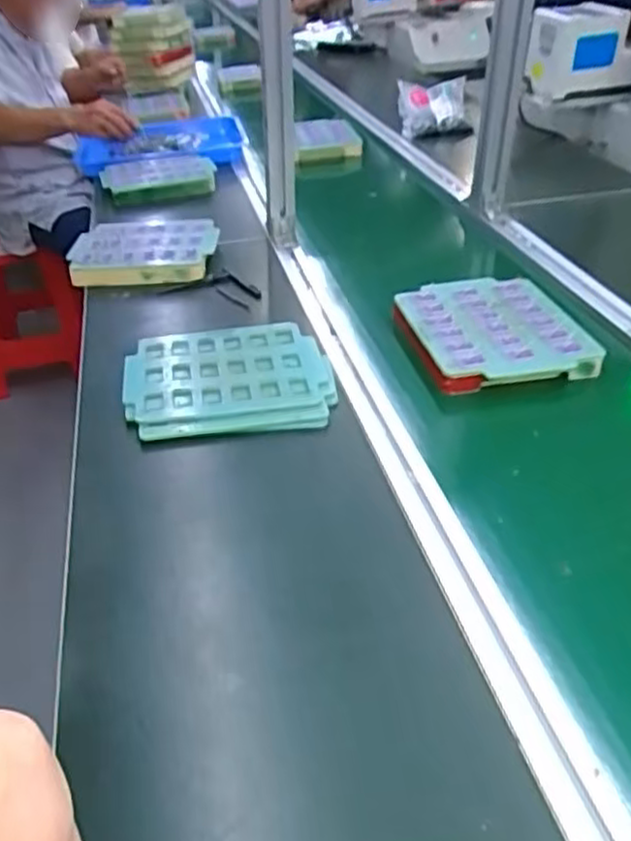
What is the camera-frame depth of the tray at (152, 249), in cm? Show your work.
Edges: (67, 256), (216, 248)
Physical size across the view: about 23.3 cm
Size in the image = sqrt((216 - 67)^2 + (256 - 248)^2) = 149 px
Focal length: about 710 px
Distance from the camera = focal length * physical size / size in the image = 710 * 23.3 / 149 = 111.0 cm
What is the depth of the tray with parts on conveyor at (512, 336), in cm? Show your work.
Edges: (394, 296), (599, 373)
Physical size across the view: about 26.5 cm
Size in the image = sqrt((599 - 394)^2 + (373 - 296)^2) = 219 px
Distance from the camera = focal length * physical size / size in the image = 710 * 26.5 / 219 = 85.9 cm
